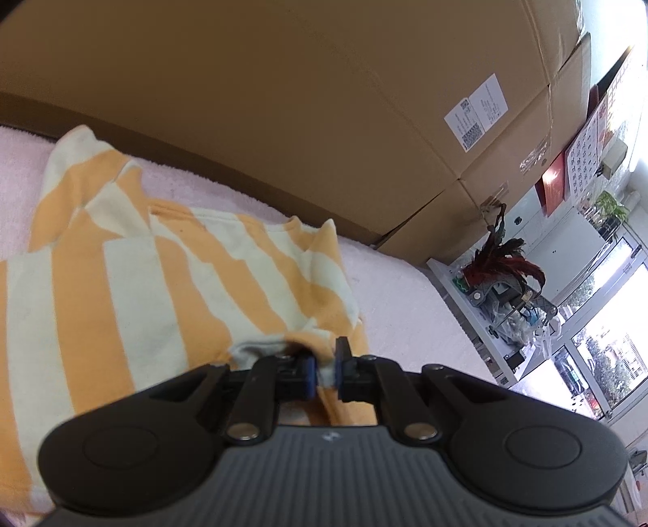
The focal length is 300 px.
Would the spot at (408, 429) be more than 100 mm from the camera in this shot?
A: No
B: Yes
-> A
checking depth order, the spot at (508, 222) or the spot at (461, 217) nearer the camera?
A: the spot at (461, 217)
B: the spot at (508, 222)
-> A
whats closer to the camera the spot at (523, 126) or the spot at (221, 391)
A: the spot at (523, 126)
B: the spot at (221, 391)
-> B
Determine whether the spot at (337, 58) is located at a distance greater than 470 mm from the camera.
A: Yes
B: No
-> B
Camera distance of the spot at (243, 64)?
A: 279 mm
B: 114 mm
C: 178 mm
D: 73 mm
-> C
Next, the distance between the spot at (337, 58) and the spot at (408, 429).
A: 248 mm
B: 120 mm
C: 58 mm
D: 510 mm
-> A
